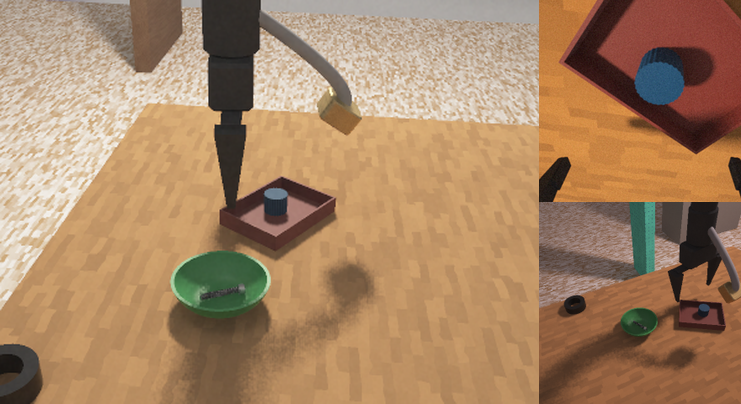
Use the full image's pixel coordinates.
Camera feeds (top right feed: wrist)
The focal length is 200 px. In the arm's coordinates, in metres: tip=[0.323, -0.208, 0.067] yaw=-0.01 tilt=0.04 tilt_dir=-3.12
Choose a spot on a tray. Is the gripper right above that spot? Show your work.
Tray: at (699, 40)
Going straight down, the gripper lands at: (654, 122)
Gap right in the picture: about 0.025 m
Gap up in the picture: about 0.064 m
Picture right, in the arm's axes = (cos(yaw), sin(yaw)) = (cos(-0.01), sin(-0.01)) = (1.000, -0.010)
Picture up, in the arm's axes = (-sin(yaw), cos(yaw)) = (0.010, 1.000)
Move = gap right * picture right + gap up * picture up = 0.025 * (1.000, -0.010) + 0.064 * (0.010, 1.000) = (0.026, 0.064) m
Target = tip + move = (0.323, -0.208) + (0.026, 0.064) = (0.349, -0.144) m
Length of the move = sqrt(0.026^2 + 0.064^2) = 0.069 m
Lined up (within 0.02 m)? 0.069 >= 0.02, so no
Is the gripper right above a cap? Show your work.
Cap: at (660, 76)
Going straight down, the gripper lands at: (654, 122)
Gap right in the picture: about 0.005 m
Gap up in the picture: about 0.052 m
Picture right, in the arm's axes = (cos(yaw), sin(yaw)) = (cos(-0.01), sin(-0.01)) = (1.000, -0.010)
Picture up, in the arm's axes = (-sin(yaw), cos(yaw)) = (0.010, 1.000)
Move = gap right * picture right + gap up * picture up = 0.005 * (1.000, -0.010) + 0.052 * (0.010, 1.000) = (0.006, 0.052) m
Target = tip + move = (0.323, -0.208) + (0.006, 0.052) = (0.329, -0.156) m
Length of the move = sqrt(0.006^2 + 0.052^2) = 0.052 m
Lined up (within 0.02 m)? 0.052 >= 0.02, so no
